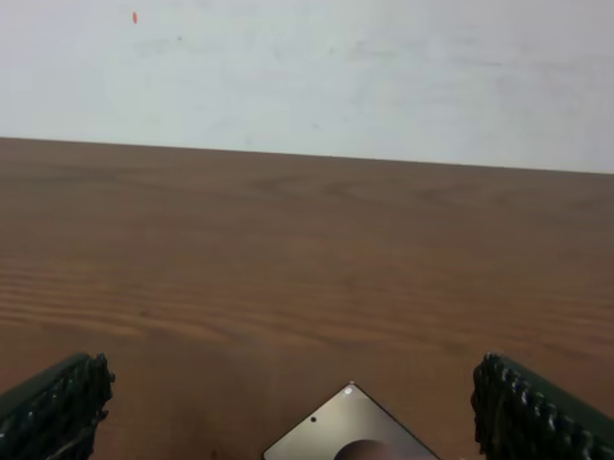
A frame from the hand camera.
(1) Please say whether the phone lies to the right of the robot's hand.
Solution: Yes
(2) how far is the phone in front of gripper along the direction its pointing
Give it in mm. A rough figure will do. Answer in a sentence.
Solution: Depth-wise, along the approach, the phone lies in front of the fingers by 101mm.
